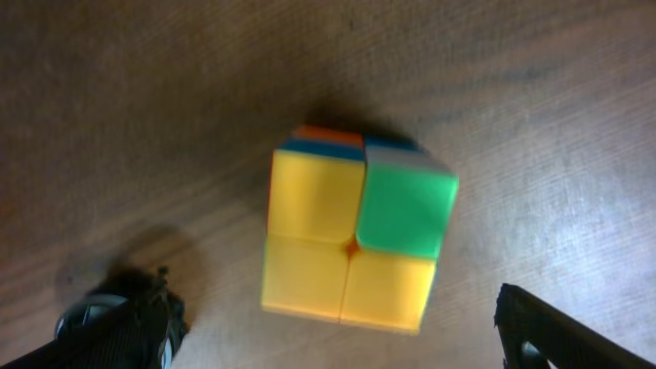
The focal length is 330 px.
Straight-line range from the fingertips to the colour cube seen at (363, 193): three centimetres.
